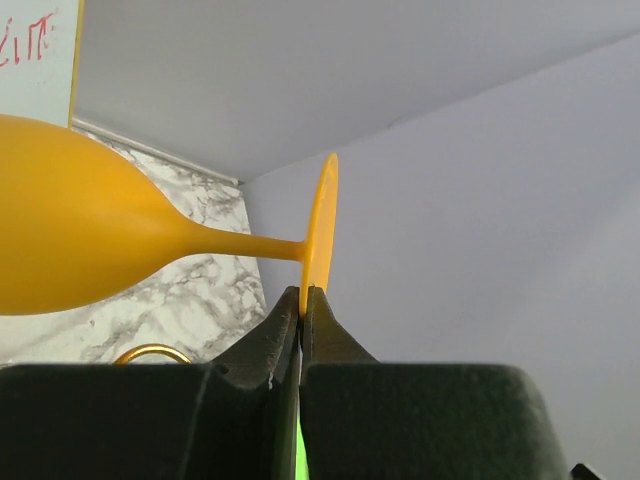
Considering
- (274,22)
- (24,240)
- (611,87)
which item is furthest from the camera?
(611,87)

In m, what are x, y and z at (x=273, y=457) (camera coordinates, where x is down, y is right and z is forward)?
(0.036, -0.008, 0.065)

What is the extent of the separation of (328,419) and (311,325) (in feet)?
0.236

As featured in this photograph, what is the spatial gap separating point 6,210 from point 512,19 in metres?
0.709

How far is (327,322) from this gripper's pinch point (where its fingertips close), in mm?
45

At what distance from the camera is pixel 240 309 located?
0.828 metres

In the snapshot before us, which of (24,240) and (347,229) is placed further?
(347,229)

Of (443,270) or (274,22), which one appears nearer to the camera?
(274,22)

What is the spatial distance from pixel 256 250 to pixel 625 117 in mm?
848

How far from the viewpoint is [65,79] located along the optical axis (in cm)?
40.5

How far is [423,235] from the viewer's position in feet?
2.770

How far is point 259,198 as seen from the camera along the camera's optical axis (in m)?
1.004

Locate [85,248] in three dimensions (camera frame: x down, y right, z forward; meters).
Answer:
(0.001, -0.080, 0.131)

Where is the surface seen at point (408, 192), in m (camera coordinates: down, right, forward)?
(-0.115, 0.187, 0.863)

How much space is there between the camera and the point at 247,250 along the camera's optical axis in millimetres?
148

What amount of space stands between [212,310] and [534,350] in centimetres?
62.0

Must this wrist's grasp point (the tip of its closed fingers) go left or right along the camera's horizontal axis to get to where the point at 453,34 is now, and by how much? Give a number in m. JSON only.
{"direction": "right", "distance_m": 0.211}

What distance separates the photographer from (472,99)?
822mm

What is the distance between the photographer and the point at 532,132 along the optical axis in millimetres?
774

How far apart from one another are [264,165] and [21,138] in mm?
824

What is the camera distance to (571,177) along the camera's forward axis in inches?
29.19

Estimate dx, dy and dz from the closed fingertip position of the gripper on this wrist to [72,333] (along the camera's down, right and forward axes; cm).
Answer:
(9.0, -30.1, 32.7)

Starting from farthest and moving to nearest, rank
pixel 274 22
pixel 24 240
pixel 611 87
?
pixel 611 87 → pixel 274 22 → pixel 24 240

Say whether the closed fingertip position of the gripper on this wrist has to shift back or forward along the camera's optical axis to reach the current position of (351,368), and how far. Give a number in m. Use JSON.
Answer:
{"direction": "back", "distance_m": 0.115}

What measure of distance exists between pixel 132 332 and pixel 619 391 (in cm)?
82.6

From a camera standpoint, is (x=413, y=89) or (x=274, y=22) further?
(x=413, y=89)

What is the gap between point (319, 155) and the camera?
3.112 feet
